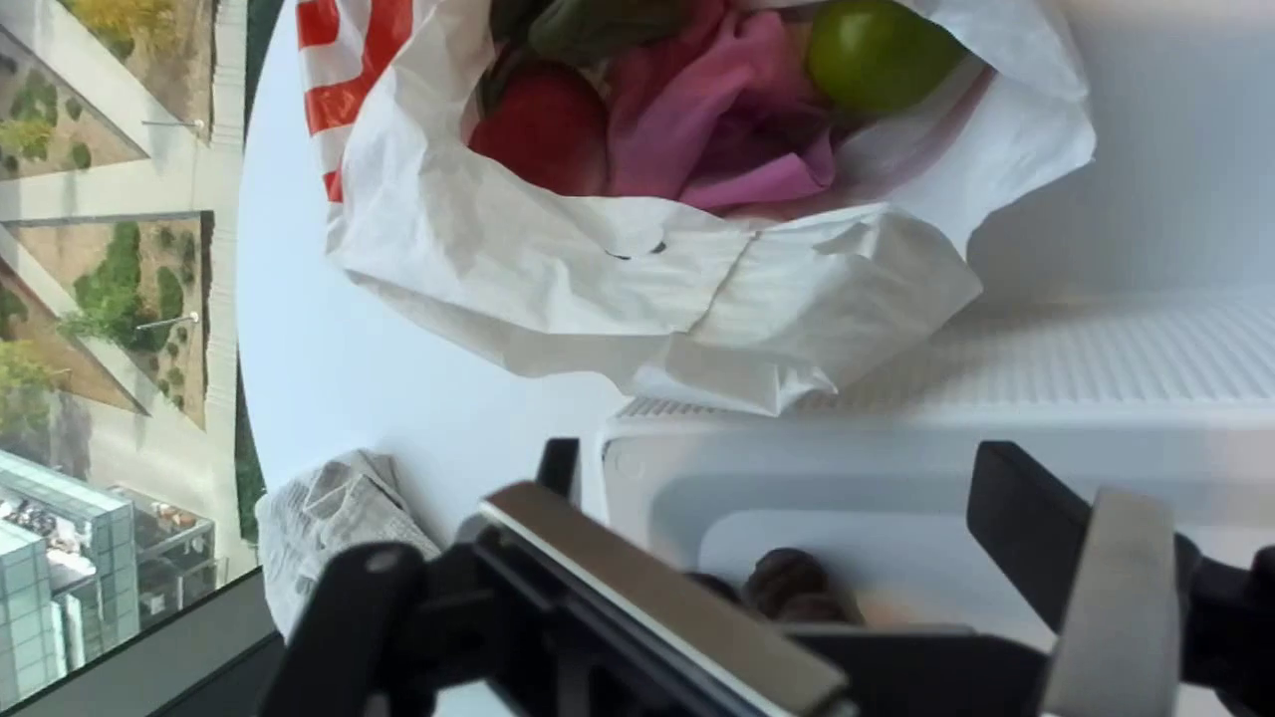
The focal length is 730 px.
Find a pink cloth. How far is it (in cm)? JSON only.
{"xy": [719, 142], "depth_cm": 37.8}
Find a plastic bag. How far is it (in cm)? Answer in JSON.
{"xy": [732, 312], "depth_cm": 24.0}
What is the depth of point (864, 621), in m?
0.294
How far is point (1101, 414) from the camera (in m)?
0.240
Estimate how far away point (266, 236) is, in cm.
60.3
